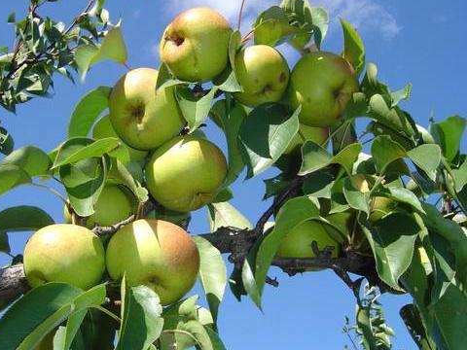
need width of the green fruit at (154, 258)
(Unit: mm)
Answer:
Approximately 76 mm.
Let me know the length of the leaf at (280, 231). (Unit: mm)
Answer:
Approximately 84 mm.
